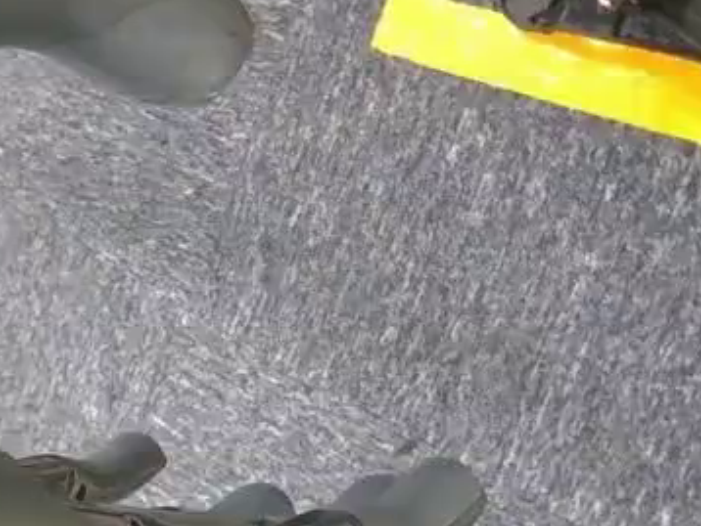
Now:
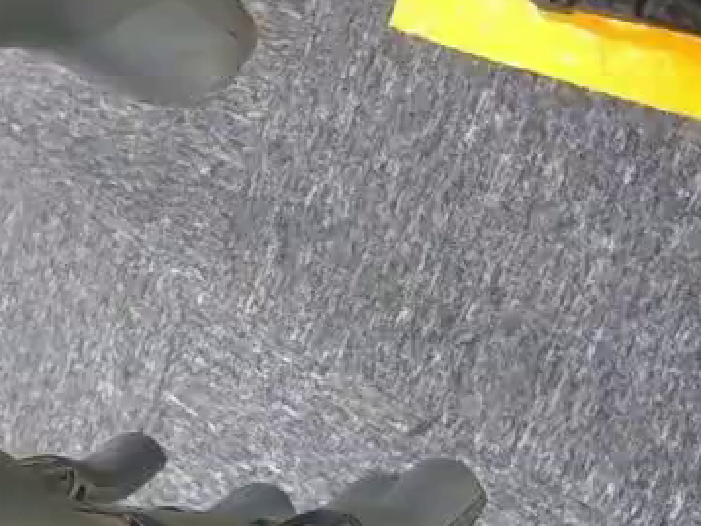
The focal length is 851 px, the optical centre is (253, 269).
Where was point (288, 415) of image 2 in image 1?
[274, 436]
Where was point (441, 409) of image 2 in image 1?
[427, 428]
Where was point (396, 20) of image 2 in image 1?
[378, 42]
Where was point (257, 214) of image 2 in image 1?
[241, 234]
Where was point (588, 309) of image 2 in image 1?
[572, 327]
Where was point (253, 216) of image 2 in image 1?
[237, 236]
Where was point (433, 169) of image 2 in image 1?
[416, 188]
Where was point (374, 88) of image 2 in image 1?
[358, 109]
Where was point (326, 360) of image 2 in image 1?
[311, 380]
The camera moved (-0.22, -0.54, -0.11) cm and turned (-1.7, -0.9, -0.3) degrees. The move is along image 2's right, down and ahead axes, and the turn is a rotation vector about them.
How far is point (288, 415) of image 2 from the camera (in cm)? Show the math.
Same point in image 1: (274, 436)
Lens distortion: small
Without the rotation = (274, 436) rotated by (1.7, 0.9, 0.3) degrees = (286, 410)
Parallax in y = 410 - 415 = -5 px, too small to triangulate
Estimated depth ≈ 83.4 cm
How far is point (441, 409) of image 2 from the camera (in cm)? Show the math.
Same point in image 1: (427, 428)
Lens distortion: small
Without the rotation = (427, 428) rotated by (1.7, 0.9, 0.3) degrees = (439, 403)
Parallax in y = 403 - 409 = -6 px, too small to triangulate
Estimated depth ≈ 74.0 cm
